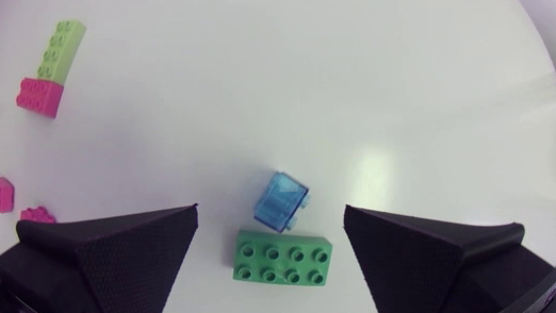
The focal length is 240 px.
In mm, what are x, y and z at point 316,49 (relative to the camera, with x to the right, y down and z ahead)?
(30, -83, 174)

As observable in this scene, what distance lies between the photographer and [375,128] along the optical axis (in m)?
0.175

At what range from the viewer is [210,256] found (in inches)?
6.35

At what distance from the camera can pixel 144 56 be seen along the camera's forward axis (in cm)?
16.3

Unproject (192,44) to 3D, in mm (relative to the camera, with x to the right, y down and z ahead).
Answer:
(-67, -87, 166)

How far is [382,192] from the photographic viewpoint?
0.568ft

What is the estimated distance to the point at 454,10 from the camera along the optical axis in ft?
0.629

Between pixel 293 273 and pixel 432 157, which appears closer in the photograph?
pixel 293 273

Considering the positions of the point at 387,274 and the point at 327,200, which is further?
the point at 327,200

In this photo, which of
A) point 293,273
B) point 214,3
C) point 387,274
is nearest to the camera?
point 387,274

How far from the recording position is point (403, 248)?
0.066 metres

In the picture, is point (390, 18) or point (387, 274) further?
point (390, 18)

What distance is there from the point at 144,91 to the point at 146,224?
133 millimetres

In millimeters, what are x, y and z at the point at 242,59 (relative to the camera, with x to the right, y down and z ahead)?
(-26, -72, 169)

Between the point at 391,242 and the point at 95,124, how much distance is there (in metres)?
0.214

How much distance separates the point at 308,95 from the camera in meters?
0.171

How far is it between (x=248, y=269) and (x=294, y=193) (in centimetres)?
5.9

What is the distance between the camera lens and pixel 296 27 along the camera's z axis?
0.173 m

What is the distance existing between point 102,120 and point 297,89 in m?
0.158

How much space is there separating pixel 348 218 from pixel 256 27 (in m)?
0.153

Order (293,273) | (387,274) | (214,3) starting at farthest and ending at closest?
1. (214,3)
2. (293,273)
3. (387,274)

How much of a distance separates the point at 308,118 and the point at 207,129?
7.2 centimetres

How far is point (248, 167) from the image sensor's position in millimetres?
166
